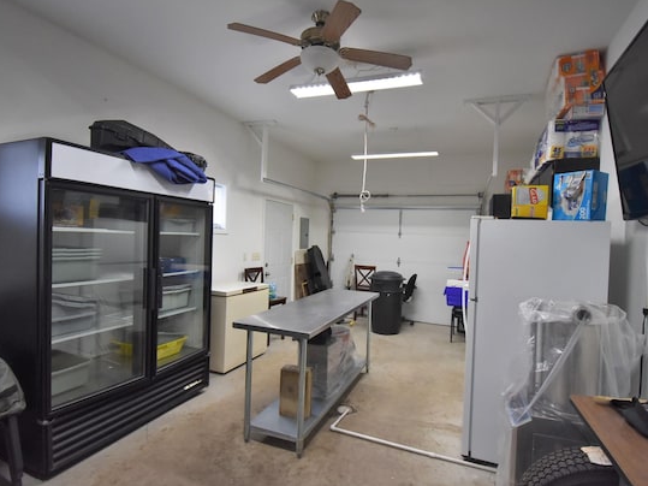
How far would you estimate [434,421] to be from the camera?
2.63m

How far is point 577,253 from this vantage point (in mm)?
1894

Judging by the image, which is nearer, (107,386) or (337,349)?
(107,386)

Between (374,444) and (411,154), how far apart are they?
3790mm

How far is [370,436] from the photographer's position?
2.45m

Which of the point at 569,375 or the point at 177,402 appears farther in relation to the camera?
the point at 177,402

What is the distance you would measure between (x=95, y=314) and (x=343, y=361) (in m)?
2.01

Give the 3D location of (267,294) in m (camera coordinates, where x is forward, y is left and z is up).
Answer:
(4.10, 0.66, -0.61)

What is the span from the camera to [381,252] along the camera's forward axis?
6.16 meters

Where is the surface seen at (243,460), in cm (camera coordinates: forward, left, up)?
(218, 51, -138)

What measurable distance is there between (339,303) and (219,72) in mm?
2322

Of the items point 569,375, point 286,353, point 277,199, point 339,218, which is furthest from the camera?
point 339,218

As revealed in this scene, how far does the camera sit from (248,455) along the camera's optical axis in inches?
87.6

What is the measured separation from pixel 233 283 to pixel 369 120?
2.56 meters

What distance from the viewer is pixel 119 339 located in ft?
8.80

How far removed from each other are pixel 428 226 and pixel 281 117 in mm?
3107

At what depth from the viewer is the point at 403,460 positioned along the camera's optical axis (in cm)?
218

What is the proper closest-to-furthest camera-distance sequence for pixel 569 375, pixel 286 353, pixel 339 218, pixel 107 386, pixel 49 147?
pixel 569 375
pixel 49 147
pixel 107 386
pixel 286 353
pixel 339 218

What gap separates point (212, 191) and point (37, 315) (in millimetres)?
1574

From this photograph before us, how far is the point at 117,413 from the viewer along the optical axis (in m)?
2.36

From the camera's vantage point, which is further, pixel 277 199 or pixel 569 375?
pixel 277 199

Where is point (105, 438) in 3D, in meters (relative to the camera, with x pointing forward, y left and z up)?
(2.28, 1.42, -1.27)

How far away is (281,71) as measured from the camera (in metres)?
2.29
